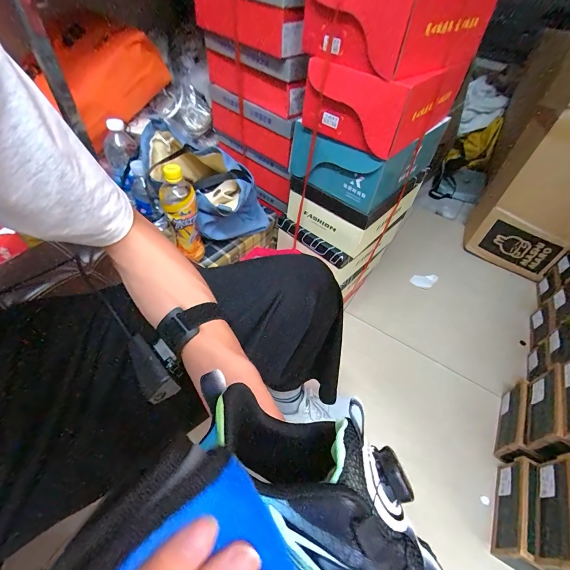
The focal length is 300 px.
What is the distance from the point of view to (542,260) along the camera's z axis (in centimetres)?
105.4

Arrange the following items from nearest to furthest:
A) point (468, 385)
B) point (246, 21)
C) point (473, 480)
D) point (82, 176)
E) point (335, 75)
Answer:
point (82, 176)
point (335, 75)
point (246, 21)
point (473, 480)
point (468, 385)

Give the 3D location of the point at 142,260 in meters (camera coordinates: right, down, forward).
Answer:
(-0.151, -0.026, 0.319)

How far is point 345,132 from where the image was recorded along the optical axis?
537 millimetres

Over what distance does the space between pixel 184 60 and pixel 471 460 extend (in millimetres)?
1401

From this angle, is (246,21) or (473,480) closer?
(246,21)

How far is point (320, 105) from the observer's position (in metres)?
0.55

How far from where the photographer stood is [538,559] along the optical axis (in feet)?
1.78

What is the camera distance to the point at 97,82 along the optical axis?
80.2cm

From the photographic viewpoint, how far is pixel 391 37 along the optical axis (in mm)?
498

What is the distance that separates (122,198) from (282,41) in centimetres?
49.8

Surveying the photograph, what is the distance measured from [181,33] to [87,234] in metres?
0.92

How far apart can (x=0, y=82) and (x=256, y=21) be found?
0.59m

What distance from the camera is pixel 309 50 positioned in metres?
0.54

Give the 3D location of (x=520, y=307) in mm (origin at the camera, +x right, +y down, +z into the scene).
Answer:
(811, 77, 1048)

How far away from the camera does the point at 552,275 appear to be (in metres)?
1.06

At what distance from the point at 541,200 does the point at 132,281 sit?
4.843 feet

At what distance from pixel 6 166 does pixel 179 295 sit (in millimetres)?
160

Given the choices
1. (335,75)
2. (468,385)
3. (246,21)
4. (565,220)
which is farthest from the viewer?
(565,220)

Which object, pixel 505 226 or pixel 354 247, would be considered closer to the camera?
pixel 354 247

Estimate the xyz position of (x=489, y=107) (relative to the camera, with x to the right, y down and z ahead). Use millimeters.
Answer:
(924, -804, 1368)

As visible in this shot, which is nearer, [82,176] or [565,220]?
[82,176]

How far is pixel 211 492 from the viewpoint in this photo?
13.1 cm
